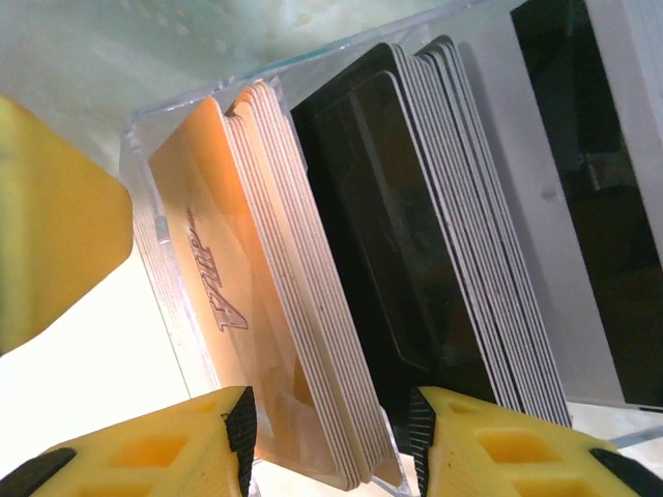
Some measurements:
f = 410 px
1. Guess how far the surface at column 163, row 272 is from the lens.
a. 19.5 cm
b. 13.1 cm
b. 13.1 cm
2. Can you estimate how far the surface at column 291, row 299 is from the surface at column 63, row 214?
a. 4.2 cm
b. 7.9 cm
a. 4.2 cm
3. Give the depth of the surface at column 291, row 299 relative to the camera.
a. 3.4 cm
b. 5.2 cm
c. 8.1 cm
c. 8.1 cm
